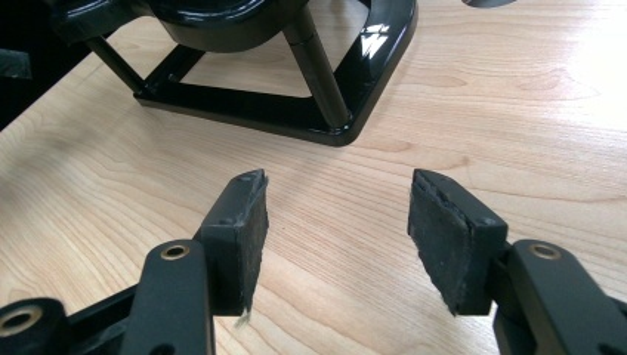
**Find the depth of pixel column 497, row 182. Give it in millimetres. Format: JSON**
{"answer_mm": 161}

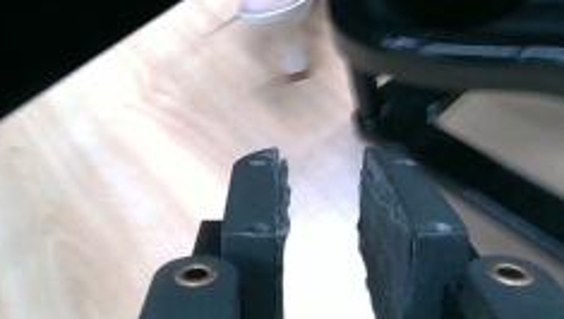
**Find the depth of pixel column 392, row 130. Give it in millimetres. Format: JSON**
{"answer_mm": 310}

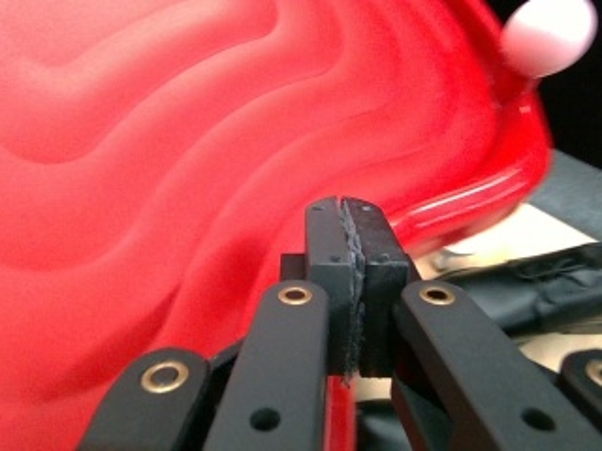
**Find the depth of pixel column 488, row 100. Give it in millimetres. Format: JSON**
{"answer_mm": 182}

